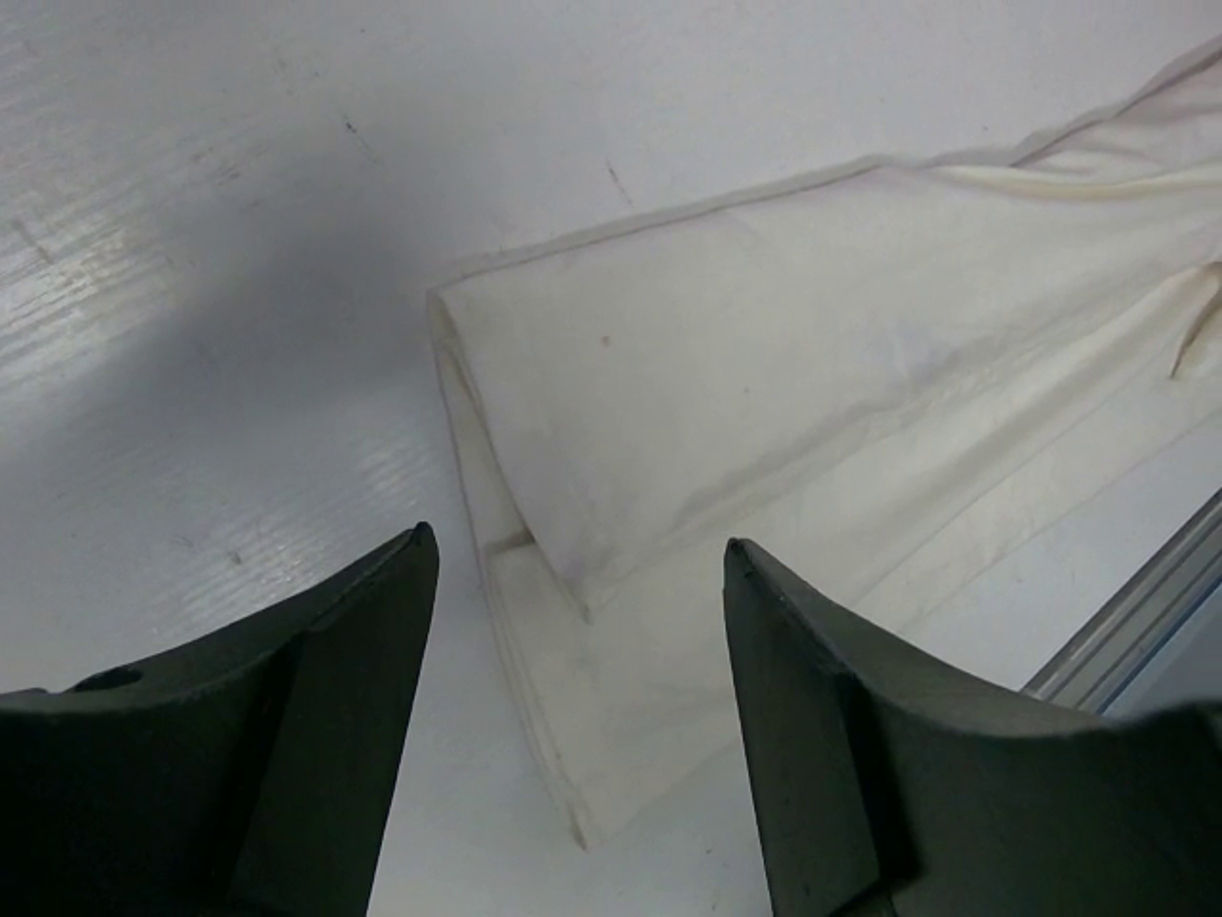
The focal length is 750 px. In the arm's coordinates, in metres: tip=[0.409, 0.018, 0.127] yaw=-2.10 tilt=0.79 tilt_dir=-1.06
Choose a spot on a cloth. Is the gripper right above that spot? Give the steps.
Cloth: pixel (875, 373)
Going straight down, the gripper lands at: (438, 446)
Offset right in the image ~ 0.184 m
Offset up in the image ~ 0.017 m
Image right, in the arm's axes = (cos(yaw), sin(yaw)) = (cos(-2.10), sin(-2.10)) = (-0.505, -0.863)
Image up, in the arm's axes = (-sin(yaw), cos(yaw)) = (0.863, -0.505)
Move = offset right * image right + offset up * image up = 0.184 * (-0.505, -0.863) + 0.017 * (0.863, -0.505) = (-0.078, -0.167) m
Goal = tip + move = (0.409, 0.018) + (-0.078, -0.167) = (0.331, -0.149) m
Length of the move = sqrt((-0.078)**2 + (-0.167)**2) = 0.184 m
Lined up (within 0.02 m)? 0.184 >= 0.02, so no
